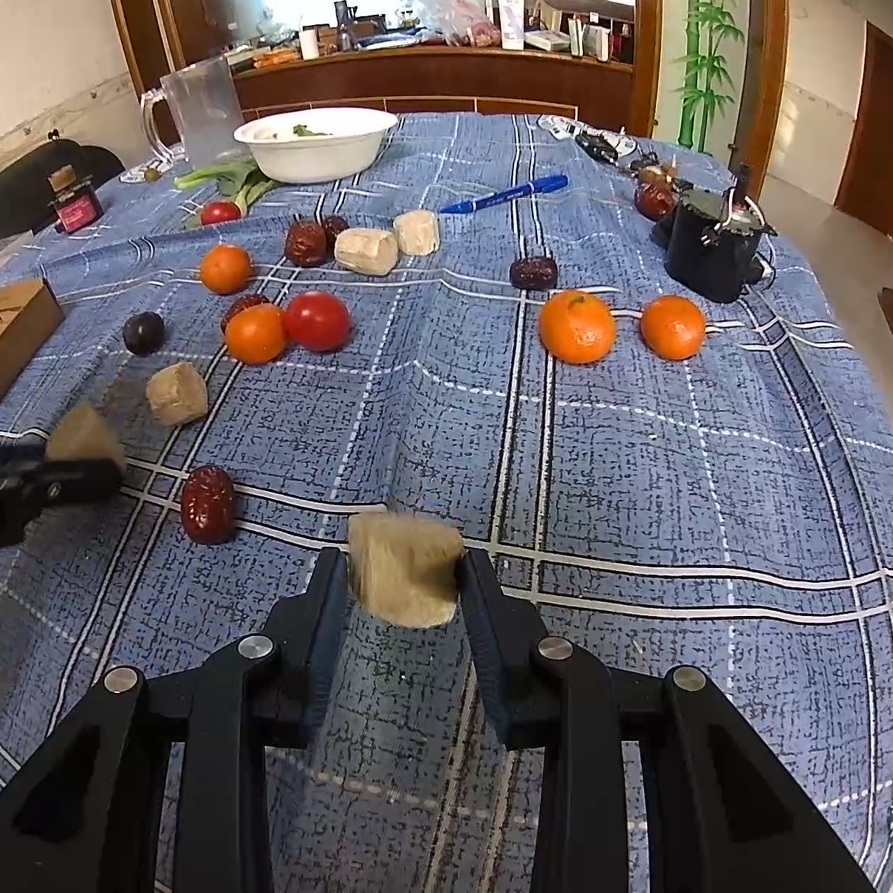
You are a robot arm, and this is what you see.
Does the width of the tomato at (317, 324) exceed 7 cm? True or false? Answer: false
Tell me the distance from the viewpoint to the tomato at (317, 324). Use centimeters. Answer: 20.1 cm
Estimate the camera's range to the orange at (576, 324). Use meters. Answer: 0.183 m
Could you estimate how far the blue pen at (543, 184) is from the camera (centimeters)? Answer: 32.0 cm
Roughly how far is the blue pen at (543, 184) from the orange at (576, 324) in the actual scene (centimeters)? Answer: 21.8 cm
